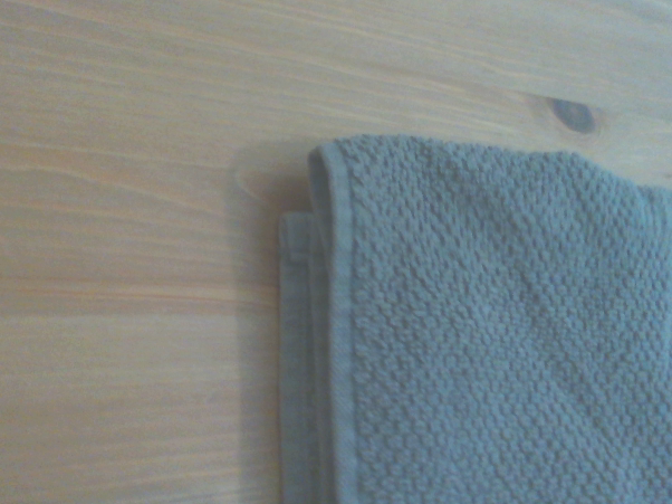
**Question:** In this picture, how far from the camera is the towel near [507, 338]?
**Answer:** 22.7 cm

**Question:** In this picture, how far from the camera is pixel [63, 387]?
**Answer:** 18.1 cm

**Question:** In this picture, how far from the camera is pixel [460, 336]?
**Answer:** 21.2 cm

